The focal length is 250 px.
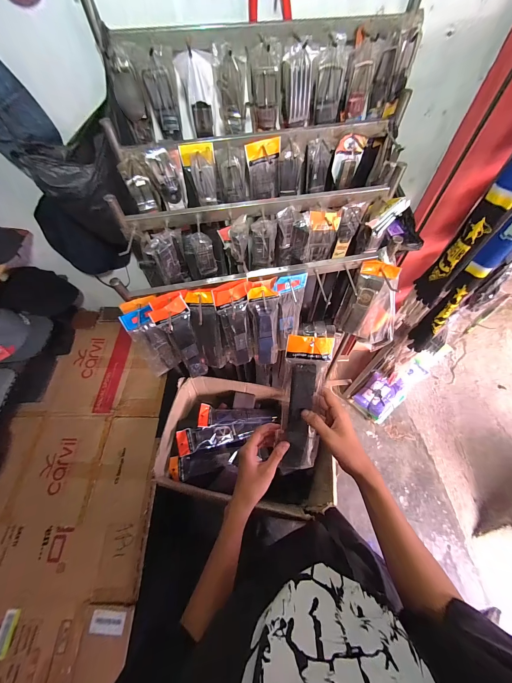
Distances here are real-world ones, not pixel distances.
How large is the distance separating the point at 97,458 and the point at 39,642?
1.433 feet

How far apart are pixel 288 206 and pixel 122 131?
411 millimetres

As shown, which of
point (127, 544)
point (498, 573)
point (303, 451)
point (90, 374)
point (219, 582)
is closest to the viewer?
point (219, 582)

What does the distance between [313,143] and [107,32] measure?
440mm

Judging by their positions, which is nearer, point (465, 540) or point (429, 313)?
point (429, 313)

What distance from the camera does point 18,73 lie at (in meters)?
0.552

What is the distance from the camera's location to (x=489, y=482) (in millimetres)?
1511

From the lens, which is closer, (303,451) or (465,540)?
(303,451)

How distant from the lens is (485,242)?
59.5 centimetres

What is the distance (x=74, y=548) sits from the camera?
751 millimetres

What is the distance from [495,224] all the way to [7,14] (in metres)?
1.073

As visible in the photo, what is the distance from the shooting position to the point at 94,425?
2.997 feet

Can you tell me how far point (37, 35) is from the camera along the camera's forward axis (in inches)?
20.23

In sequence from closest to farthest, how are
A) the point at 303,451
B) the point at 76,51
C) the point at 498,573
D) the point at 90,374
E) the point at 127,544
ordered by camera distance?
1. the point at 303,451
2. the point at 76,51
3. the point at 127,544
4. the point at 90,374
5. the point at 498,573

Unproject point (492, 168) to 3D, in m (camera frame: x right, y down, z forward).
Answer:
(0.718, -0.526, 0.771)

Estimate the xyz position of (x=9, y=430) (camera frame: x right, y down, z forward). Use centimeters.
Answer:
(-84.8, 30.5, 87.4)

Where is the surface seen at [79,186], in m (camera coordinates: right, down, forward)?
(-0.364, -0.321, 0.524)

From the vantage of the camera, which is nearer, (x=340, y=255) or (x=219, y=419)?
(x=340, y=255)

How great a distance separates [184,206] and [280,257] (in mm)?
273

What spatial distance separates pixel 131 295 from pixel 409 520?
1643 mm

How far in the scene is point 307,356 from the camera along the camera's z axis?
16.54 inches

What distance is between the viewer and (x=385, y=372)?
3.817 ft

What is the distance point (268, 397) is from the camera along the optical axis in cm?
97.1
